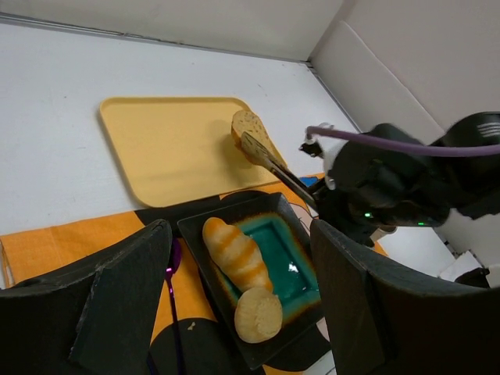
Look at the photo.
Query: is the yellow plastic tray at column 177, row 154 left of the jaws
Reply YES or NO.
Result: YES
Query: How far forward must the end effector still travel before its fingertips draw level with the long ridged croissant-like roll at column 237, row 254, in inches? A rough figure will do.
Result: 4 in
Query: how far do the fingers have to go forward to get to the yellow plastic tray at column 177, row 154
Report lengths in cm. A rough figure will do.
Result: 29 cm
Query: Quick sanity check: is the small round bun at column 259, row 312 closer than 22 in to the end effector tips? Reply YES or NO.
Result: YES
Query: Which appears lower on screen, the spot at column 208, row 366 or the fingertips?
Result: the spot at column 208, row 366
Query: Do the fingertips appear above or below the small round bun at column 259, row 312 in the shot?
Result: above
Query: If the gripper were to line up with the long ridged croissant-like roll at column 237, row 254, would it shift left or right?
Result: left
